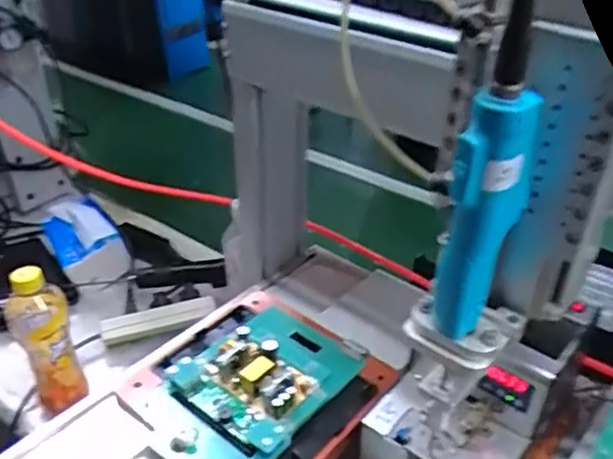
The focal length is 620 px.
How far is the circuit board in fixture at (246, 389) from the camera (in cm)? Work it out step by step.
Opposite edges: (193, 359), (285, 442)
Physical size across the line of sight ~ 11.4 cm
Size in pixels = sqrt((285 - 193)**2 + (442 - 359)**2) = 124 px
Depth = focal length * physical size / size in pixels = 620 * 11.4 / 124 = 57.0 cm
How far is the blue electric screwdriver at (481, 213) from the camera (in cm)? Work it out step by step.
Opposite edges: (499, 96), (457, 340)
Physical size across the line of sight ~ 14.8 cm
Size in pixels = sqrt((499 - 457)**2 + (340 - 96)**2) = 248 px
Depth = focal length * physical size / size in pixels = 620 * 14.8 / 248 = 37.0 cm
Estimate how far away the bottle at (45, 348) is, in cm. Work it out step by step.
Opposite edges: (22, 266), (64, 410)
Physical size across the line of sight ~ 18.7 cm
Size in pixels = sqrt((64 - 22)**2 + (410 - 266)**2) = 150 px
Depth = focal length * physical size / size in pixels = 620 * 18.7 / 150 = 77.3 cm
